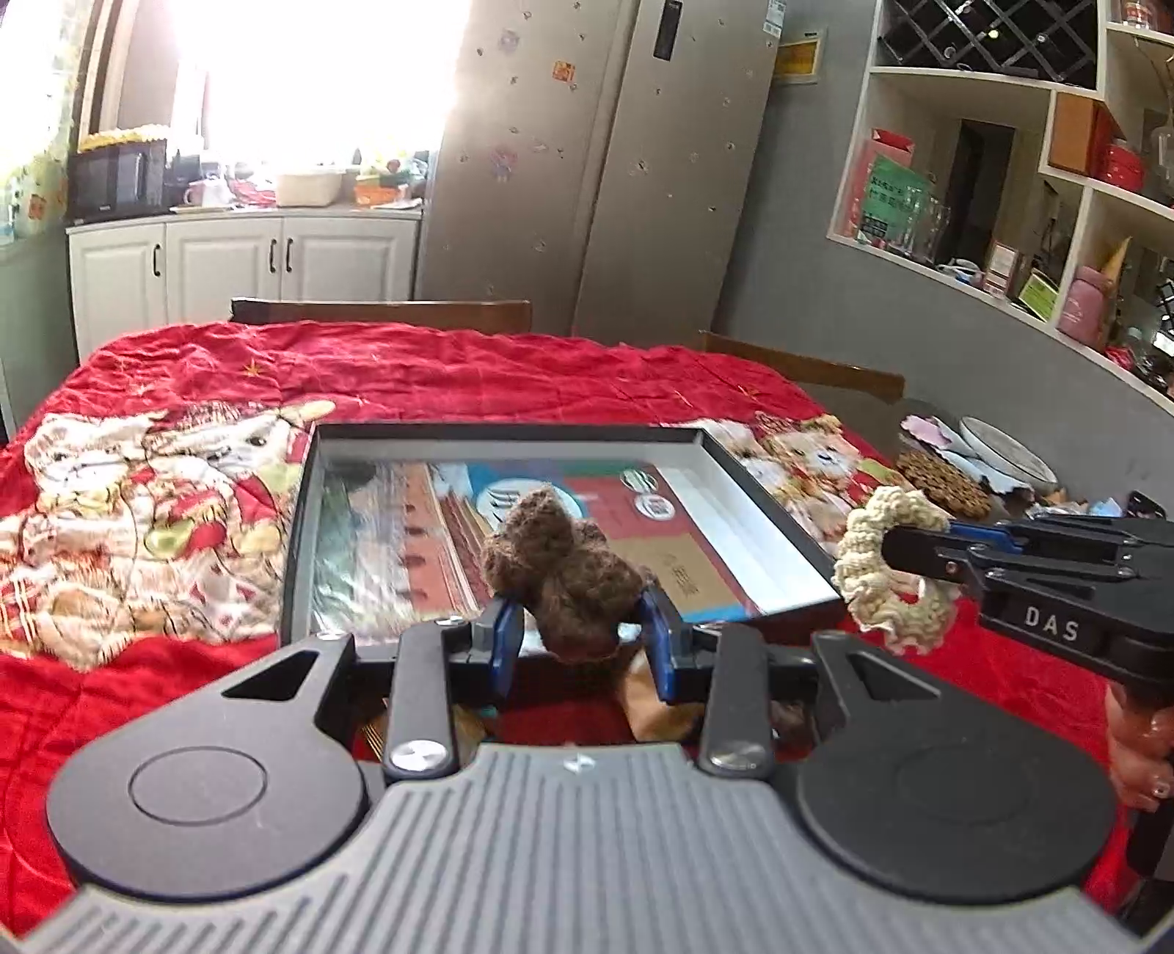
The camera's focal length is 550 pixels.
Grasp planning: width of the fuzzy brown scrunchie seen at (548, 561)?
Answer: It measures about 27 mm.
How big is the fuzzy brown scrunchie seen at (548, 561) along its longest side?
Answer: About 41 mm.
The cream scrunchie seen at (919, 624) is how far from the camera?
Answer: 181 mm or so.
